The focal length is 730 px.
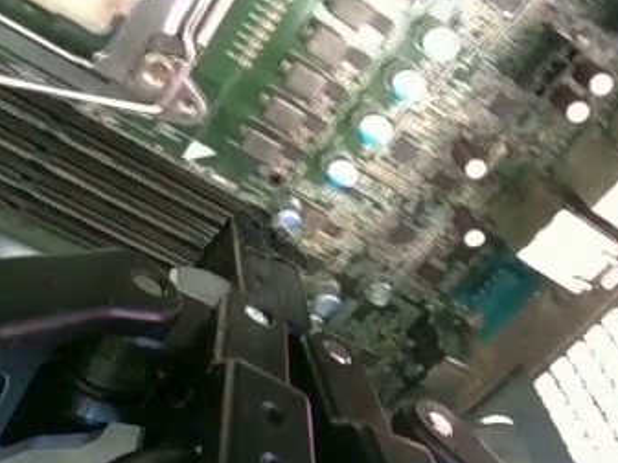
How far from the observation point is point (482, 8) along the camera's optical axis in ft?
0.64

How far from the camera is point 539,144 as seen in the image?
0.22 metres

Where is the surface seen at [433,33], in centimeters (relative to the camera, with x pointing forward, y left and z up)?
(19.2, -3.0, 4.9)

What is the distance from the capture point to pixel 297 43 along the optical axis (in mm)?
195

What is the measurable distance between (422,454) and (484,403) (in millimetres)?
127

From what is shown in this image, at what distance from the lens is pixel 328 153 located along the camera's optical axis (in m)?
0.21

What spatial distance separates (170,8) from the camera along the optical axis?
18.2cm

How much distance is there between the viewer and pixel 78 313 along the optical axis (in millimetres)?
92

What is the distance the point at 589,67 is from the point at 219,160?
0.10 metres

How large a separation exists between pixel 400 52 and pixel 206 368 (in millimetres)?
123

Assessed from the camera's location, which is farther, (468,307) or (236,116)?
(468,307)

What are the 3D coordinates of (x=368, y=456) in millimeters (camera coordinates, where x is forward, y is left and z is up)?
(94, -8, -29)

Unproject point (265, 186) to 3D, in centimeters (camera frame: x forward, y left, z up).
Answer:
(21.4, 1.3, 1.3)

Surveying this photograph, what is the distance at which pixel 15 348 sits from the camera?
3.31 inches

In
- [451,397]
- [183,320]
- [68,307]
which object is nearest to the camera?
[68,307]

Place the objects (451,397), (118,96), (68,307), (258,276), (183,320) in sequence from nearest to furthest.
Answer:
(68,307) < (183,320) < (258,276) < (118,96) < (451,397)

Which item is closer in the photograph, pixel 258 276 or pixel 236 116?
pixel 258 276

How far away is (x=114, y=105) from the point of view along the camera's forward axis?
0.20 metres

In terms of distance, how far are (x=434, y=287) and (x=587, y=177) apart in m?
0.06

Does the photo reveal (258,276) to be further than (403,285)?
No

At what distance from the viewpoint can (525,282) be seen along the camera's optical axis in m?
0.23

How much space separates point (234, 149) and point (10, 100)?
0.06m

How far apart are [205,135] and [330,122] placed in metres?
0.03
